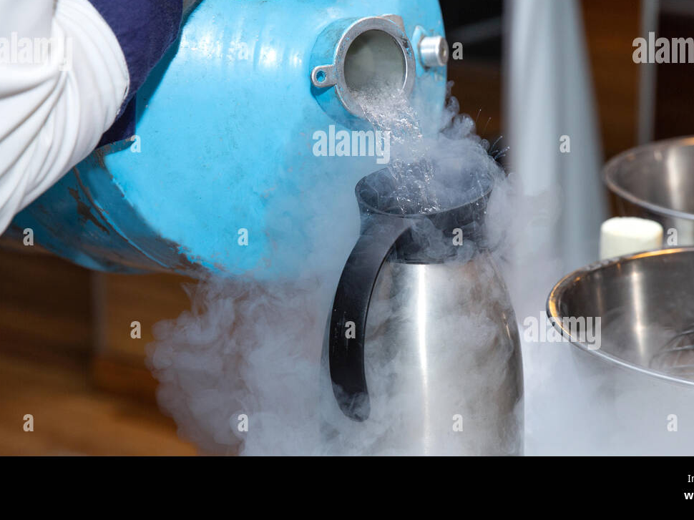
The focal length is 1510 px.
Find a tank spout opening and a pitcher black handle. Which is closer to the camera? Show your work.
Tank spout opening: pixel (368, 62), depth: about 128.3 cm
Pitcher black handle: pixel (357, 312), depth: about 105.9 cm
Depths: 105.9 < 128.3
Closer to the camera: pitcher black handle
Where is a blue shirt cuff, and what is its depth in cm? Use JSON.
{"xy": [133, 9], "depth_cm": 108.8}
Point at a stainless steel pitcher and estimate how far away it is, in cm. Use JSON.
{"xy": [424, 327], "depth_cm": 111.3}
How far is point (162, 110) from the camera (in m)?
1.200
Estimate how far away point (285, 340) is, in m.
1.213
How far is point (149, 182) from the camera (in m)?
1.206
